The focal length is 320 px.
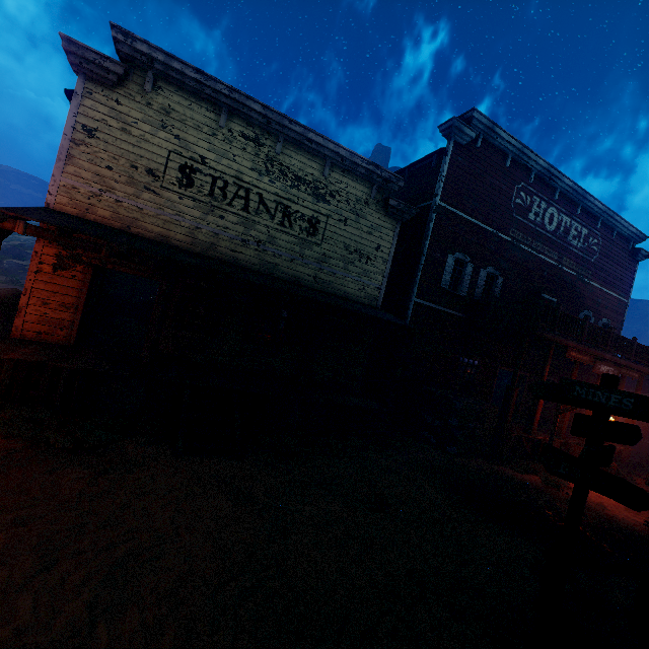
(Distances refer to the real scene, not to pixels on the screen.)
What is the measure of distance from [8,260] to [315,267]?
128 ft

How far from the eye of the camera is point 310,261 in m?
10.9

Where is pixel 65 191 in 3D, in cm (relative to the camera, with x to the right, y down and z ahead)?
(-639, -329, 801)

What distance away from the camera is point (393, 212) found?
11797mm

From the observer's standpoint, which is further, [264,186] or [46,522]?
[264,186]

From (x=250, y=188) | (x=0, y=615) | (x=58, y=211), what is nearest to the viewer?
(x=0, y=615)

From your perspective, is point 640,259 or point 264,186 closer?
point 264,186

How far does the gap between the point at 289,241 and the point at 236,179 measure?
2351 mm

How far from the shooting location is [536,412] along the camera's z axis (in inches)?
490

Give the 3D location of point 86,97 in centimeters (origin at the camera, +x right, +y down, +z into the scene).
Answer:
(-587, -559, 801)

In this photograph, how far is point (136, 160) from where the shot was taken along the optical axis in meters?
8.55

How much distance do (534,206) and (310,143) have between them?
38.1 feet

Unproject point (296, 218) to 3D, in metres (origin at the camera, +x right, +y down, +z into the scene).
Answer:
(-0.90, -3.44, 10.52)

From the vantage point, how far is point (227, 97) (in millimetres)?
9125

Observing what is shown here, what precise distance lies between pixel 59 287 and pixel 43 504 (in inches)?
234

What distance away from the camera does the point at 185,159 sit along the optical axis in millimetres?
9031

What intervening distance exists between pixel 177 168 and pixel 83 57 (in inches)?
115

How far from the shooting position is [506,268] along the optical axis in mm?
15000

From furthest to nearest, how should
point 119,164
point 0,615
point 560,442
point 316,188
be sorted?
point 560,442
point 316,188
point 119,164
point 0,615

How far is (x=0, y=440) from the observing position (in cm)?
532

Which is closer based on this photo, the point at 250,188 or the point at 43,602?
the point at 43,602

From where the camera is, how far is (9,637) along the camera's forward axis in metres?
2.67

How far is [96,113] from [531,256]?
57.5 ft
